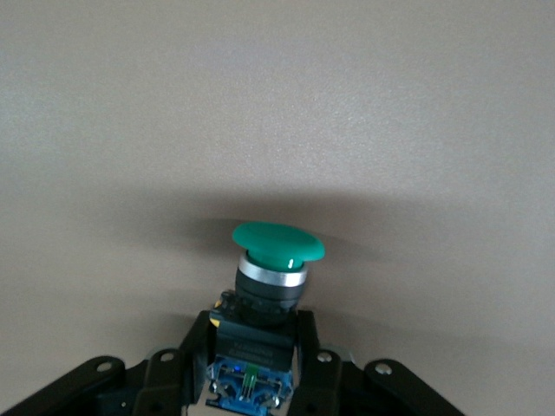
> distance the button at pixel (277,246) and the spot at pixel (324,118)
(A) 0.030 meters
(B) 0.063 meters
(B)
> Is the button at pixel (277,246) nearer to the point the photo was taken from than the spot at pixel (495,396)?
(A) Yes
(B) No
(A)
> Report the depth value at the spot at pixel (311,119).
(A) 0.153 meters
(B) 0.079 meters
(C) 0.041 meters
(A)
